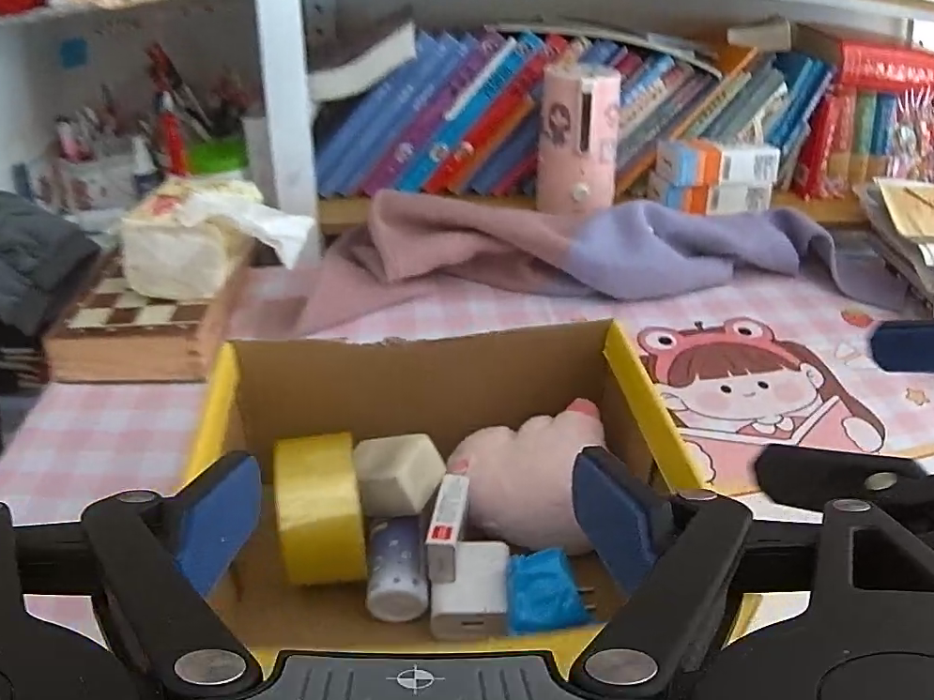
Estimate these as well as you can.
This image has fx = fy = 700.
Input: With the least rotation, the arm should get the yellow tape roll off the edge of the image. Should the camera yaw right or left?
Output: right
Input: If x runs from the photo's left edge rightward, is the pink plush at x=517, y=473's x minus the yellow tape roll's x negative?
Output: no
